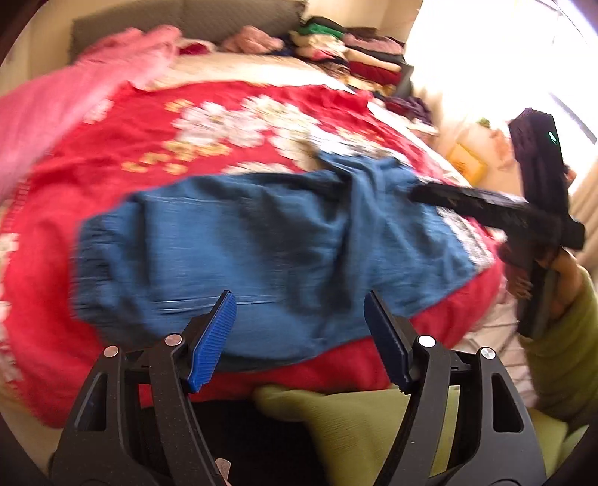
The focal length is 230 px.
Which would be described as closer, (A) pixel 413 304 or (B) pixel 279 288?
(B) pixel 279 288

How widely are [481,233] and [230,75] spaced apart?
0.943m

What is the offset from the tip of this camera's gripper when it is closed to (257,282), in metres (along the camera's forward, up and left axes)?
(0.051, -0.001, 0.033)

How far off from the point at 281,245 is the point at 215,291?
0.246ft

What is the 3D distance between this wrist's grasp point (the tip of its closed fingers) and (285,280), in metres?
0.061

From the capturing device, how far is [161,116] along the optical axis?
0.303 meters

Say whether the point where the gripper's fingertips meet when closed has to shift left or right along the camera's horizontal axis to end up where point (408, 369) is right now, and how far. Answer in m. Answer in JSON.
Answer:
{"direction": "right", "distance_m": 0.036}

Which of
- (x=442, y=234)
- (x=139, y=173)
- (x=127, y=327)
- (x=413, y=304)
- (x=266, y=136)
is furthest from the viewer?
(x=266, y=136)

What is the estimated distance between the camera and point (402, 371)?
6.0cm

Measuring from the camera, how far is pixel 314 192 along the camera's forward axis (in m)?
0.254

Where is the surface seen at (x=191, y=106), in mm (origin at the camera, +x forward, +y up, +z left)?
(340, 241, 196)

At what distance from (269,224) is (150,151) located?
0.736 ft

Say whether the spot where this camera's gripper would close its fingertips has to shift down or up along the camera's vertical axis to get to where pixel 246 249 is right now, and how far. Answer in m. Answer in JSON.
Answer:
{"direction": "up", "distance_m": 0.025}

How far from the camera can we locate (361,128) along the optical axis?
1.634 feet

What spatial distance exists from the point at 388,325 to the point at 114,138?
16.45 inches

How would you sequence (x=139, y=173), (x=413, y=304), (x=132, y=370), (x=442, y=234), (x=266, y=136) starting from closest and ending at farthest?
(x=132, y=370) → (x=413, y=304) → (x=139, y=173) → (x=442, y=234) → (x=266, y=136)

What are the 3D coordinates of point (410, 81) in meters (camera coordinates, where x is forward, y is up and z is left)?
(1.491, 1.371, -0.982)

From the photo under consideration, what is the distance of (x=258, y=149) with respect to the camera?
1.028 ft

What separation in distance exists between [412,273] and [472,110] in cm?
175.0

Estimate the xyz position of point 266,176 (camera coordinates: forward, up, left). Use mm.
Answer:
(245, 68, 35)

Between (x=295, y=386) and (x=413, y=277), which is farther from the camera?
(x=413, y=277)

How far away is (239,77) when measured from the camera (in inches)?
27.19

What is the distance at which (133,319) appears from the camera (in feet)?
0.371

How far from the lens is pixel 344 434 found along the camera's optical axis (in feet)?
0.331

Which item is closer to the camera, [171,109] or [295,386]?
[295,386]

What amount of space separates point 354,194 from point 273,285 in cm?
13.7

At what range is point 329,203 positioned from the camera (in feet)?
0.819
